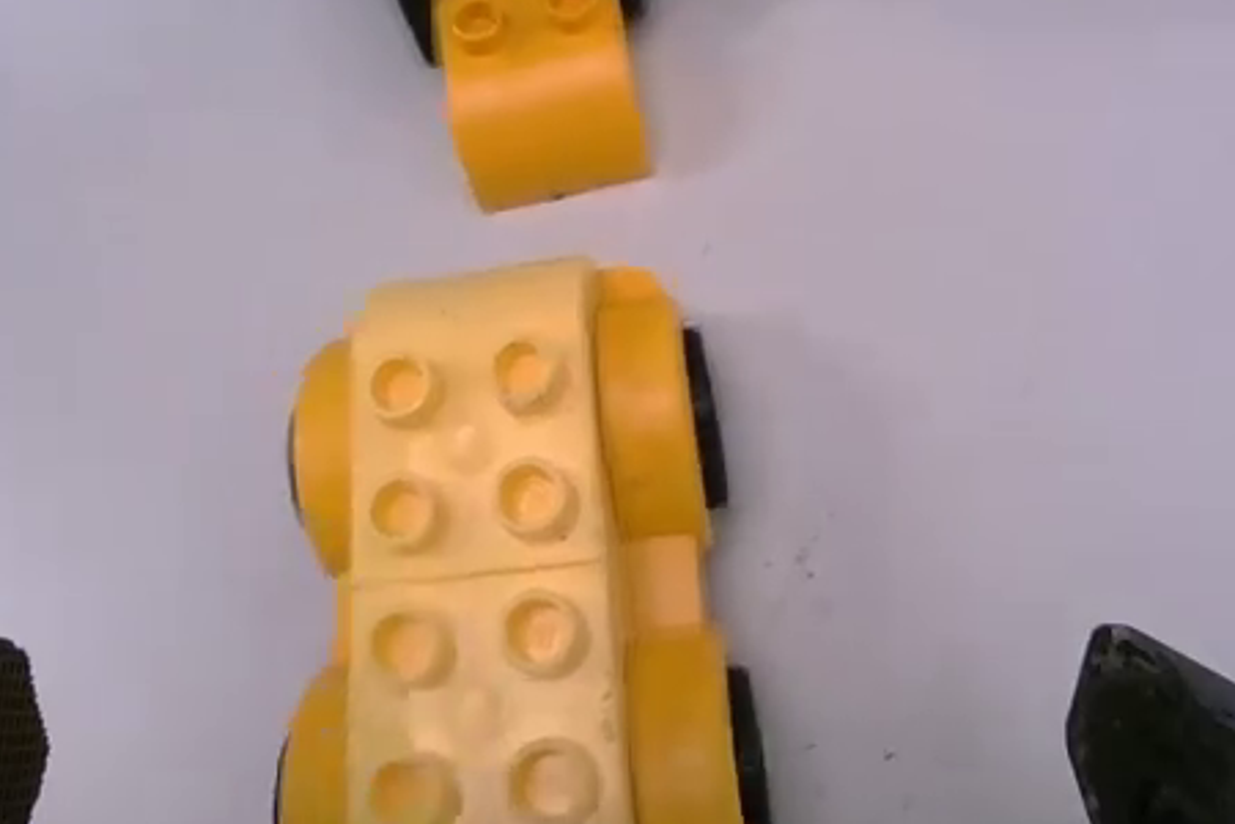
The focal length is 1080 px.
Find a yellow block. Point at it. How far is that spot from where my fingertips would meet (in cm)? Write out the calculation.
Where the fingertips would meet: at (551, 696), depth ≈ 9.5 cm
Yellow block: at (525, 1), depth ≈ 18.6 cm
Forward = object depth - fingertip depth = 18.6 - 9.5 = 9.1 cm
Right of the fingertips ≈ -0.4 cm
Down from the fingertips ≈ -8.7 cm
Total distance = √(forward² + right² + down²) = √(9.1² + (-0.4)² + (-8.7)²) = 12.6 cm
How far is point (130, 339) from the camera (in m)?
0.201
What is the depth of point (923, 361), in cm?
16.7
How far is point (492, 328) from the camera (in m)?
0.142
